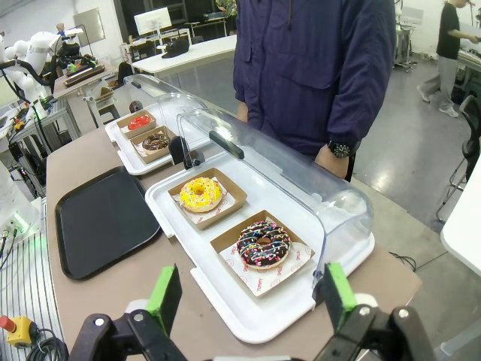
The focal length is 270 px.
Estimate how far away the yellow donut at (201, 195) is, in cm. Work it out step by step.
Physical size ≈ 9.2 cm
Edges: (179, 195), (221, 195)
Size in pixels = 221 - 179 = 42 px
Distance = focal length · physical size / size in pixels = 270 · 9.2 / 42 = 59.1 cm
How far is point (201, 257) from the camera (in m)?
0.487
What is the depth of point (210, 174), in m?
0.633
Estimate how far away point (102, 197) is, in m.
0.693
